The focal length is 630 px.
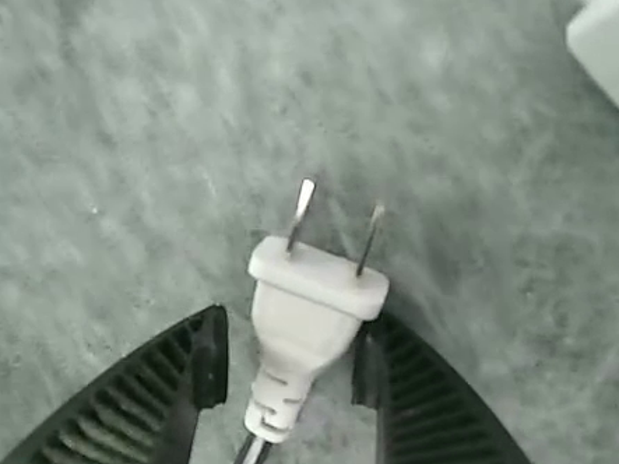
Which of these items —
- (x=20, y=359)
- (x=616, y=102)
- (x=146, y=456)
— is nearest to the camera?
(x=146, y=456)

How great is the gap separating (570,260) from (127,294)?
0.278ft

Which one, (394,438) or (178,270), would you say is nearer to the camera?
(394,438)

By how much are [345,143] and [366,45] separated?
0.058 ft

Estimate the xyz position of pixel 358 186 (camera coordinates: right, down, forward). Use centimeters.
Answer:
(0.9, -0.8, 11.8)

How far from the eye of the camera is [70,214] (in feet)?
0.412

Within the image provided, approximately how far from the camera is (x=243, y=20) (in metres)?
0.115

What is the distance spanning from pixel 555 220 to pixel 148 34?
82mm

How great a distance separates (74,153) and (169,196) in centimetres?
2.1

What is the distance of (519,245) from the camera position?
116 millimetres

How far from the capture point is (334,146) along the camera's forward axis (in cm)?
11.7

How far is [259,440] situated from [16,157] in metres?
0.076

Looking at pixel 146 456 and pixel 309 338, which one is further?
pixel 309 338

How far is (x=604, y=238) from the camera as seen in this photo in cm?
11.4

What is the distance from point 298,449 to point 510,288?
53 millimetres

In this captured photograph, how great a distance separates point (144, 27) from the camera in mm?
118

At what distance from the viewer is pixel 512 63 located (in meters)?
0.111

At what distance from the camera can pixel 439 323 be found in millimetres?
120

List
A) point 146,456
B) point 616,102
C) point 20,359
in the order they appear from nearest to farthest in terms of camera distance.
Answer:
point 146,456, point 616,102, point 20,359

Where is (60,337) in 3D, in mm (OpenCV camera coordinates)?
(-52, 22, 131)

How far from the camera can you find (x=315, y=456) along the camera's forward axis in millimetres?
128

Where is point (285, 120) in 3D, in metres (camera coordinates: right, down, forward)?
(-0.004, -0.021, 0.117)

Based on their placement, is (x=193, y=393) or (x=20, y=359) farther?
(x=20, y=359)
